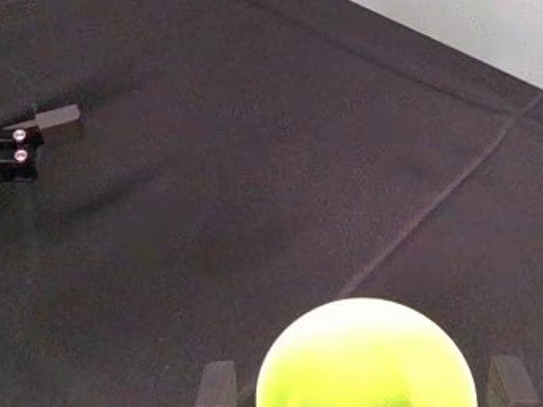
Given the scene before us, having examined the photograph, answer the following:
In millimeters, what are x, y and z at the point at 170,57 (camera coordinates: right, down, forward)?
(-77, -112, 483)

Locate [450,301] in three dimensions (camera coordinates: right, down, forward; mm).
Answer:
(93, 51, 318)

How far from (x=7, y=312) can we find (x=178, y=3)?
1.003ft

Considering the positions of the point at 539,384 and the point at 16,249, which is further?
the point at 16,249

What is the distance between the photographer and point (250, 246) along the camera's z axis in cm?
35.4

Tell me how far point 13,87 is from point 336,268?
289 mm

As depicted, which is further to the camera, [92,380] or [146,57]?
[146,57]

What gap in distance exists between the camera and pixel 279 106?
17.05 inches

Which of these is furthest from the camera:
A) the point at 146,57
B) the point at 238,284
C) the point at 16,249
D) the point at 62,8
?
the point at 62,8

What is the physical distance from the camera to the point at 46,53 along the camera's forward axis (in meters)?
0.499

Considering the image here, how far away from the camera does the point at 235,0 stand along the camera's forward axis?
1.745ft

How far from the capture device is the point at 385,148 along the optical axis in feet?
1.304

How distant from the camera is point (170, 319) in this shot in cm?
32.8

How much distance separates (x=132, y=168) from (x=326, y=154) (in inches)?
4.88

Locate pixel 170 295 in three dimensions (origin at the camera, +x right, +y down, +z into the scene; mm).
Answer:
(-53, 48, 338)

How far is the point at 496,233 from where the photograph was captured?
13.52 inches

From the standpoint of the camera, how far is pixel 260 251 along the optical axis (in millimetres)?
352

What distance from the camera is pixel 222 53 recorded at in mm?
481

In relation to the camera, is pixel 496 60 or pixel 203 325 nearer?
pixel 203 325

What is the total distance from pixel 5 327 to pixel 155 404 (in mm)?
95

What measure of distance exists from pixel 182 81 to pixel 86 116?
0.072 m

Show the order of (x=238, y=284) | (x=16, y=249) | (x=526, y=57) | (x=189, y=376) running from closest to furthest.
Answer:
(x=189, y=376) → (x=238, y=284) → (x=16, y=249) → (x=526, y=57)

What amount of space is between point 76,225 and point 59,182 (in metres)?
0.040
